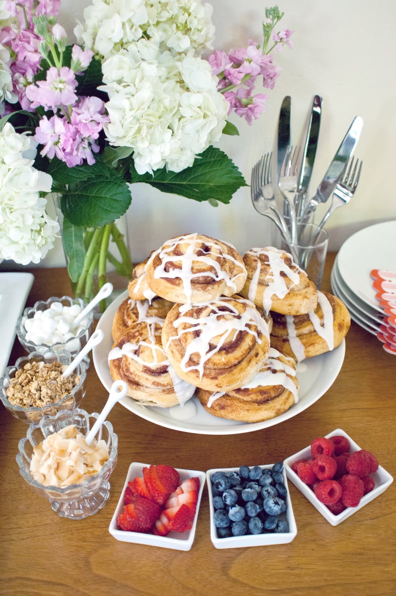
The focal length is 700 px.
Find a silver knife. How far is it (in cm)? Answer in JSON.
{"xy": [308, 154], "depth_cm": 86.4}
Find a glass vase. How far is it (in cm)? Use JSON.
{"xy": [98, 259], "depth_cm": 80.7}
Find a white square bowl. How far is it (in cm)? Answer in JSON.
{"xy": [151, 538], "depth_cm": 62.1}
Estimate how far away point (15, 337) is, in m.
0.820
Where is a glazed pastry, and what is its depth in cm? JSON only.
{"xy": [216, 342], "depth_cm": 68.2}
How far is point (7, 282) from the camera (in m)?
0.883
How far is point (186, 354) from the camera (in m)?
0.680
